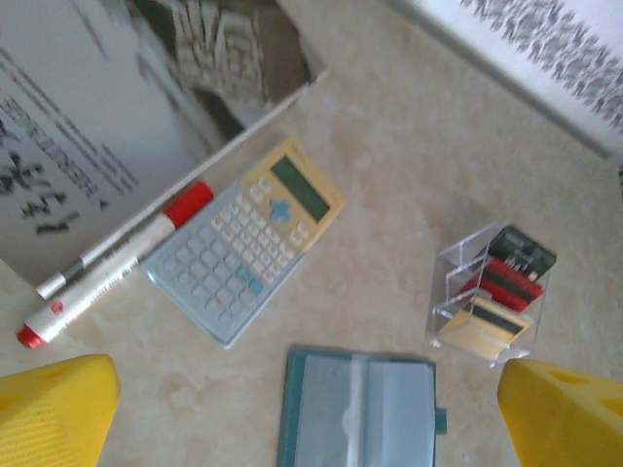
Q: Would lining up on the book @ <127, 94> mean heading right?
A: no
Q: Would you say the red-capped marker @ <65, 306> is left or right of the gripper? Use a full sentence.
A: In this image, the red-capped marker @ <65, 306> sits on the gripper's left.
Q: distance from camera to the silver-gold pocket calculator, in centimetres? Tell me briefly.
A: The silver-gold pocket calculator is at a depth of 26.9cm.
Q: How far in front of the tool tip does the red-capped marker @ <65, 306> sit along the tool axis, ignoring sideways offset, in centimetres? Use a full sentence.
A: Along the gripper's pointing direction, the red-capped marker @ <65, 306> lies ahead of the fingertips by 10.6cm.
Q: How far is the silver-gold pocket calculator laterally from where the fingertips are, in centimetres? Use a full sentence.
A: The sideways correction needed to align the end effector with the silver-gold pocket calculator is 5.9cm to the left.
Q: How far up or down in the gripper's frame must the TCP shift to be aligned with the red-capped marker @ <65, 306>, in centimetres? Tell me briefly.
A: It's 5.9cm down.
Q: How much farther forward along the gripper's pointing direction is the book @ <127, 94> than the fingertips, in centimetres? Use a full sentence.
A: Depth-wise, along the approach, the book @ <127, 94> lies in front of the fingers by 18.0cm.
